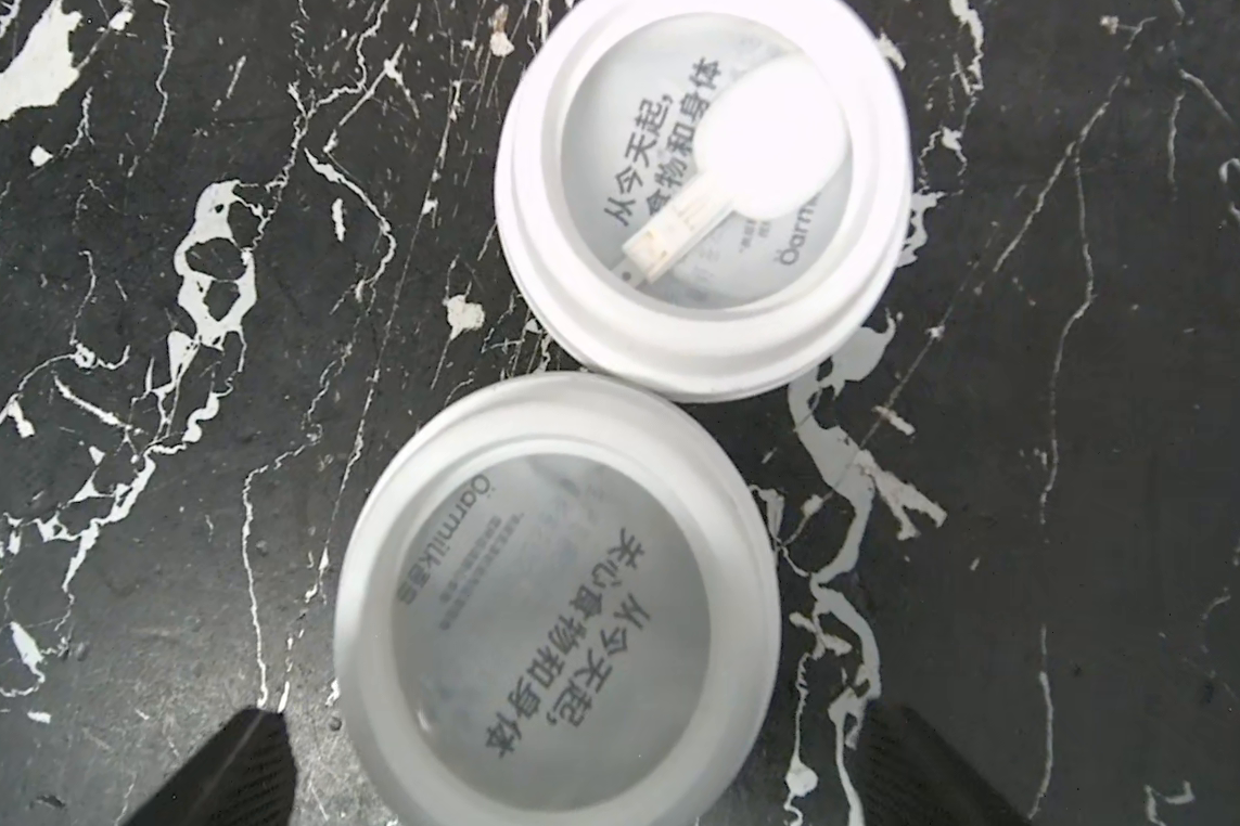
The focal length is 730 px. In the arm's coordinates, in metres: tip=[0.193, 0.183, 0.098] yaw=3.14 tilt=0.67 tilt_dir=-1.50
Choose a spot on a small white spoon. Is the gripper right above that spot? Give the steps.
Small white spoon: at (761, 143)
Going straight down, the gripper lands at: (601, 622)
Offset right in the image ~ 0.030 m
Offset up in the image ~ 0.085 m
Image right, in the arm's axes = (cos(yaw), sin(yaw)) = (cos(3.14), sin(3.14)) = (-1.000, 0.002)
Image up, in the arm's axes = (-sin(yaw), cos(yaw)) = (-0.002, -1.000)
Move = offset right * image right + offset up * image up = 0.030 * (-1.000, 0.002) + 0.085 * (-0.002, -1.000) = (-0.030, -0.085) m
Target = tip + move = (0.193, 0.183) + (-0.030, -0.085) = (0.163, 0.098) m
Distance to move = sqrt((-0.030)**2 + (-0.085)**2) = 0.090 m
Lined up (within 0.02 m)? 0.090 >= 0.02, so no
